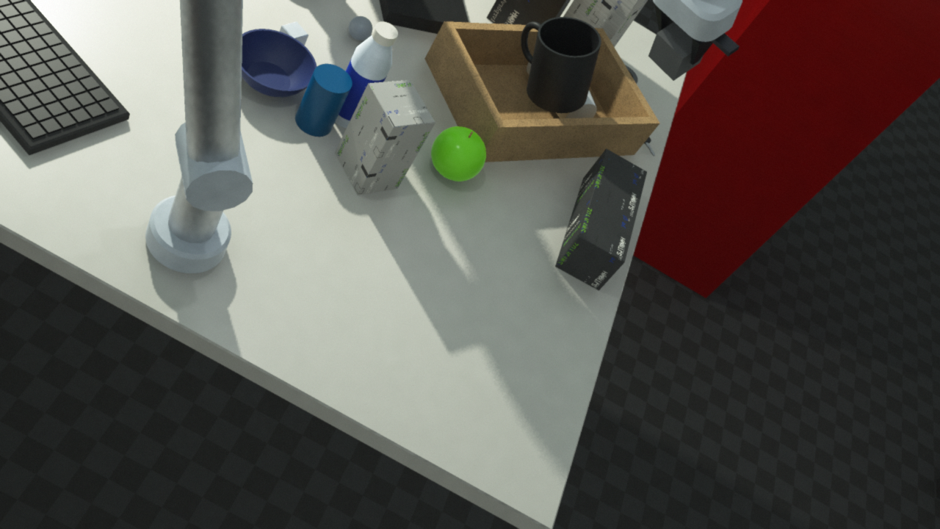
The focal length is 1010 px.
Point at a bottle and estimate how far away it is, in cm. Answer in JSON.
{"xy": [368, 67], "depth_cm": 127.3}
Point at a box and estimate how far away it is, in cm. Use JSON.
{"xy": [602, 220], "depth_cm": 135.5}
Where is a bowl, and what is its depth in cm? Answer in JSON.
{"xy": [275, 62], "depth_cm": 136.2}
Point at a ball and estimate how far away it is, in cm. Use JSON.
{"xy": [360, 28], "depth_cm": 144.3}
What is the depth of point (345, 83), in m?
1.280
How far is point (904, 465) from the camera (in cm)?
286.4
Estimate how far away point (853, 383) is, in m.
2.981
